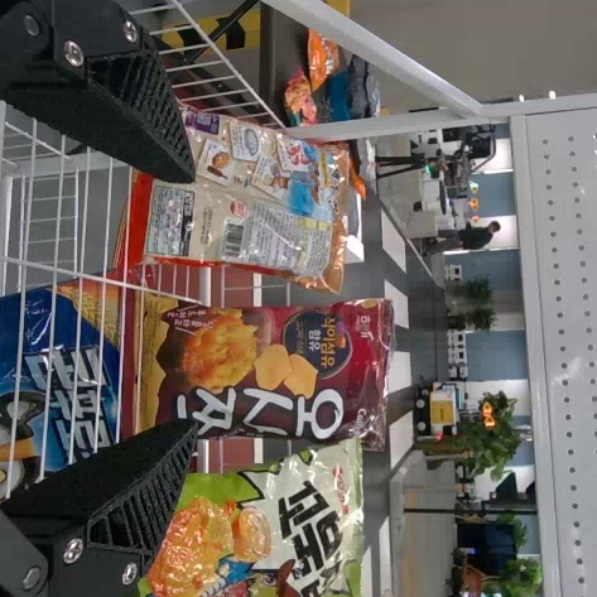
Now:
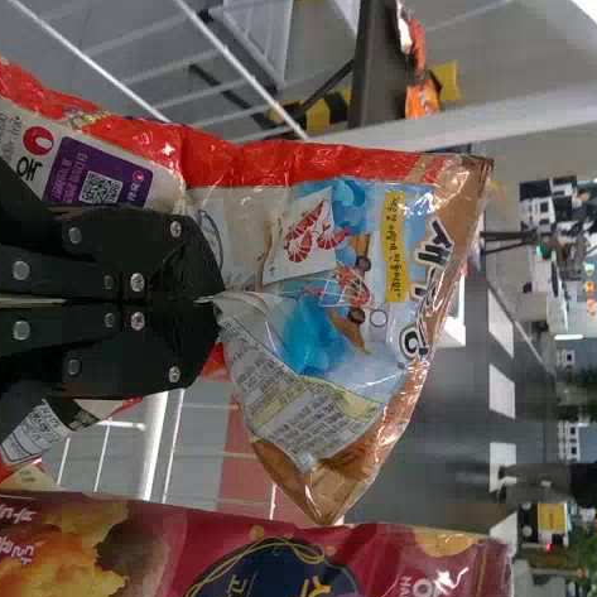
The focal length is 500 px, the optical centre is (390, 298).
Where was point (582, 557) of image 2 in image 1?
[468, 441]
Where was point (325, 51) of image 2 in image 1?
out of view
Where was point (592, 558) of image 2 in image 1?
[476, 441]
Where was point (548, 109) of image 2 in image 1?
[422, 120]
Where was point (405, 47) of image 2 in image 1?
out of view
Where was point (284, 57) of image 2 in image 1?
out of view
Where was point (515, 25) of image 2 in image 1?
out of view
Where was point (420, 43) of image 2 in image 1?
out of view
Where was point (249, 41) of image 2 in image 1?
out of view
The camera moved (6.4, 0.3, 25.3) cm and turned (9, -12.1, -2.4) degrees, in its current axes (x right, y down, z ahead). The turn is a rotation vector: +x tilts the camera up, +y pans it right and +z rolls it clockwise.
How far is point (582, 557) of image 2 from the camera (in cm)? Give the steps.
Same point in image 1: (468, 441)
Lens distortion: small
With the camera's turn undone = (468, 441) rotated by (-9, 12.1, 2.4) degrees = (582, 549)
Shift in y = 549 - 557 = -8 px, too small to triangulate
Depth ≈ 590.3 cm
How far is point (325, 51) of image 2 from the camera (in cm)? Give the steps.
Same point in image 1: out of view, so can't triangulate
Depth ≈ 204.1 cm
